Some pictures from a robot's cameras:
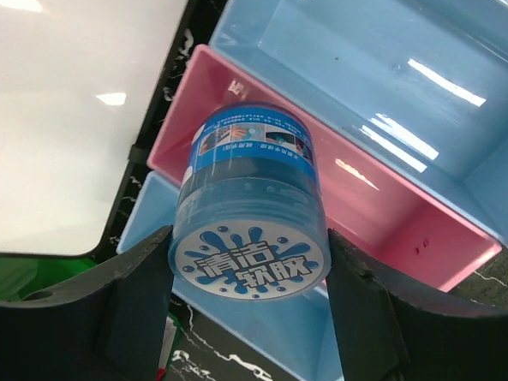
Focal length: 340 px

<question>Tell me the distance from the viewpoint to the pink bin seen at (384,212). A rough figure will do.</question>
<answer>23 centimeters</answer>
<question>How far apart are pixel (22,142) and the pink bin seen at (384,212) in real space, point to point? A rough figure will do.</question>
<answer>25 centimeters</answer>
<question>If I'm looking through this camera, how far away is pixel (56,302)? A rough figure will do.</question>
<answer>6 centimeters</answer>
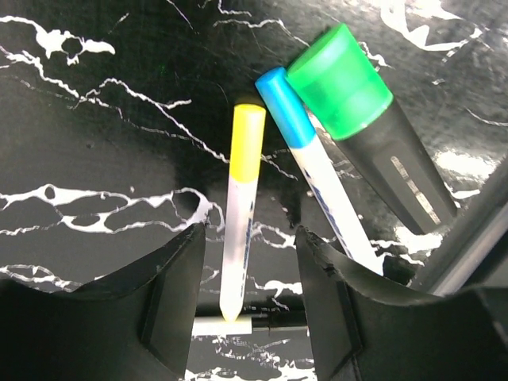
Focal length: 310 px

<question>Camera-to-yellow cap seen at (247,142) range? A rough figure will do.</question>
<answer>12 centimeters</answer>
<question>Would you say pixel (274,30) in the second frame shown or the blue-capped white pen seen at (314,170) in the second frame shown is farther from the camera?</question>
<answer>the blue-capped white pen seen at (314,170) in the second frame shown</answer>
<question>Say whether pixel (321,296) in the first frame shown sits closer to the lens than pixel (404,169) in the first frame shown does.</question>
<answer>nope</answer>
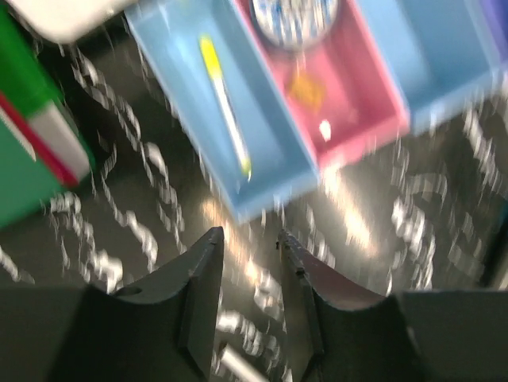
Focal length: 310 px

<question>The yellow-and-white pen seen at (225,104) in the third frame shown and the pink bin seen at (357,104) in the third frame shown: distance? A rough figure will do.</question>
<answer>12 centimeters</answer>
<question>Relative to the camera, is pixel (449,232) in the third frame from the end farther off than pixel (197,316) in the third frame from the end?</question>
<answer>nope</answer>
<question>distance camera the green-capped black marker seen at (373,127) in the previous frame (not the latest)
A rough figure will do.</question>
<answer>11 centimeters</answer>
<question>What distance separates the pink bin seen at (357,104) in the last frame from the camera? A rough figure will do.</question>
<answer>29 centimeters</answer>
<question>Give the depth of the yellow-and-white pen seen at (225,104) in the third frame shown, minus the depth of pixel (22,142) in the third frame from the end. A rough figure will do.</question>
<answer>7 centimeters</answer>
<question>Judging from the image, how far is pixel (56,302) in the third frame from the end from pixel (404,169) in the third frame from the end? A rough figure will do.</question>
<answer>14 centimeters</answer>
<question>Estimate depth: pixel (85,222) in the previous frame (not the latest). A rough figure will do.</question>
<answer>15 centimeters</answer>
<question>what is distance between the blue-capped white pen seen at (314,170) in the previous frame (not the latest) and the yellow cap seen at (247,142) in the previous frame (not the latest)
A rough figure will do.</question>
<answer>3 centimeters</answer>
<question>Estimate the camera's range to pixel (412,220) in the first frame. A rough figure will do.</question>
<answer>22 centimeters</answer>
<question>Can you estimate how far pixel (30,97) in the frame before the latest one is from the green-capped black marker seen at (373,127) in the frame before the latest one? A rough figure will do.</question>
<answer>13 centimeters</answer>
